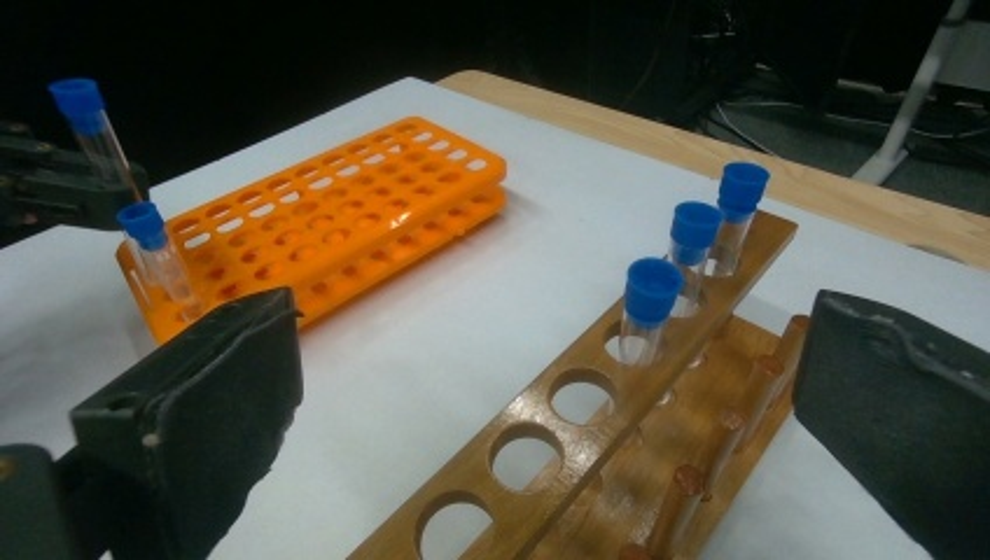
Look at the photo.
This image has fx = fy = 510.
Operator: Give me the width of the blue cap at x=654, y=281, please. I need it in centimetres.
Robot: 1.5 centimetres
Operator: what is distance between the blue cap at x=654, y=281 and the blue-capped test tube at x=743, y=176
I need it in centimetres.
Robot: 6.8 centimetres
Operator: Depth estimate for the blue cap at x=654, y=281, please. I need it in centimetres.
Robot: 15.5 centimetres
